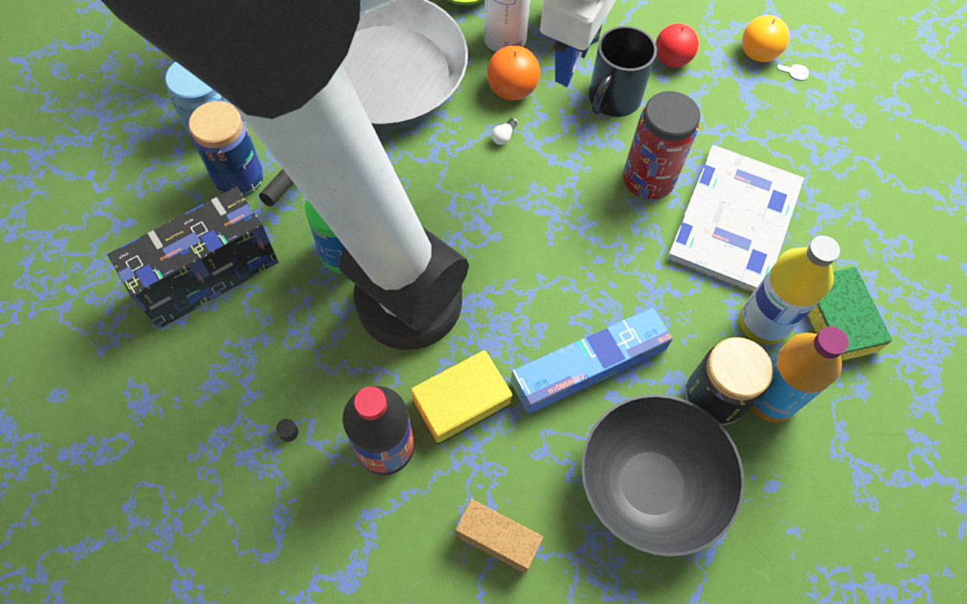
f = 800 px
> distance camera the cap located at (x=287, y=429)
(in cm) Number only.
91.9
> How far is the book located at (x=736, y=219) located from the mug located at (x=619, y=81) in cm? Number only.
24.1
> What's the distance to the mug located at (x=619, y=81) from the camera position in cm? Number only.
108.1
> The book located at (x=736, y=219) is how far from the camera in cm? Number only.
105.7
